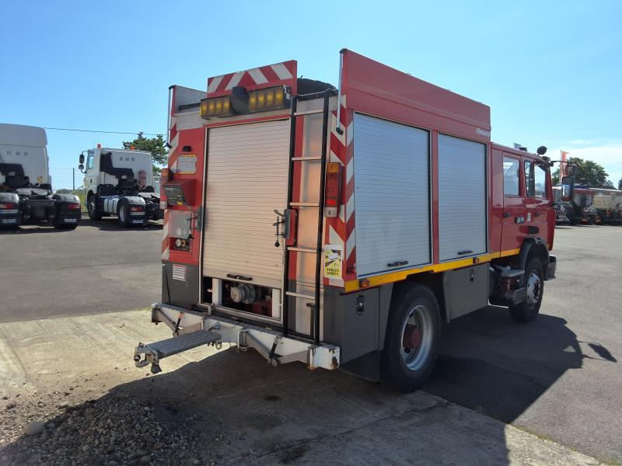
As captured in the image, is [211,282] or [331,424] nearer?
[331,424]

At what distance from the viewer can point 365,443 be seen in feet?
11.9

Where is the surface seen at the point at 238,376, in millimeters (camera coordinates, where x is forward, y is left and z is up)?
(4879, 735, -1450)

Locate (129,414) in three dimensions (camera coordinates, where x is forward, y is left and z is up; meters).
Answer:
(3.71, 1.40, -1.40)

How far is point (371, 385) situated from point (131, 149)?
68.2 ft

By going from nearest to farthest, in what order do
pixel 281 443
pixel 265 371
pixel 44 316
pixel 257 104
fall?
pixel 281 443, pixel 257 104, pixel 265 371, pixel 44 316

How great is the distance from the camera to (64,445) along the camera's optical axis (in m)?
3.37

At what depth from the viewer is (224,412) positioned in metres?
4.05

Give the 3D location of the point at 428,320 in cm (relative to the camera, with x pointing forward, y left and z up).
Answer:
(498, -121, -90)

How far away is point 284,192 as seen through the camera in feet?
13.8

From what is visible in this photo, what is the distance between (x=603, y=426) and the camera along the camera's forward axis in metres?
4.02

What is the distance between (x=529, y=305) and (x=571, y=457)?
4.11 m

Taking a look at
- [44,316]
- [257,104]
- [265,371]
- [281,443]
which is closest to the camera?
[281,443]

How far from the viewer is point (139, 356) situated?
3.84 metres

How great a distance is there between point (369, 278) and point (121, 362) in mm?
2880

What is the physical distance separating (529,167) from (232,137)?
196 inches

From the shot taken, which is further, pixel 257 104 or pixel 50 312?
pixel 50 312

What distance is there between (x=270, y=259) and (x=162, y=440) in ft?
5.51

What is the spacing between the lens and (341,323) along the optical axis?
12.5 feet

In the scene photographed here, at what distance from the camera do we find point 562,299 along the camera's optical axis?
9305 millimetres

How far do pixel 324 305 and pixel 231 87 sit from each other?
2.25 metres

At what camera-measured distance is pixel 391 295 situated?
4410 mm

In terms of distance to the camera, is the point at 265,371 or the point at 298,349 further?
the point at 265,371
